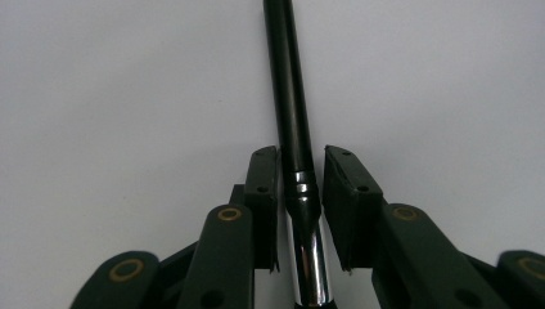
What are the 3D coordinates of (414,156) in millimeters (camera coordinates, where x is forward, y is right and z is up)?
(111, 56, -1)

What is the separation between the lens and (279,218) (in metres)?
0.095

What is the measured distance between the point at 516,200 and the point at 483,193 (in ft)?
0.041

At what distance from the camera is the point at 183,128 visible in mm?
113

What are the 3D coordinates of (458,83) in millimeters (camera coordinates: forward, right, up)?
(113, 76, 29)

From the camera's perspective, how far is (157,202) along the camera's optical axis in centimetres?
11.0

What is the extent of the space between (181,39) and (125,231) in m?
0.081

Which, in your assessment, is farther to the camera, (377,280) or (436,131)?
(436,131)

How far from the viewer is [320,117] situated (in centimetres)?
11.3

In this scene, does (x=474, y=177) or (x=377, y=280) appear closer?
(x=377, y=280)

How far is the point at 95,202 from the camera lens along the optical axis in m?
0.110

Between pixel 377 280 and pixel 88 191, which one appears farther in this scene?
pixel 88 191

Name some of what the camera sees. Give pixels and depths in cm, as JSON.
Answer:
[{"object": "makeup brush", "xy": [292, 129], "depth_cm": 9.1}]

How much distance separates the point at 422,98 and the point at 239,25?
3.20 inches

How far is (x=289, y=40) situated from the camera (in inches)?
3.73

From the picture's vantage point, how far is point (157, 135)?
0.113 m

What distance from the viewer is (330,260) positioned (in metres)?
0.100

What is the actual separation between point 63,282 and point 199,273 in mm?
92
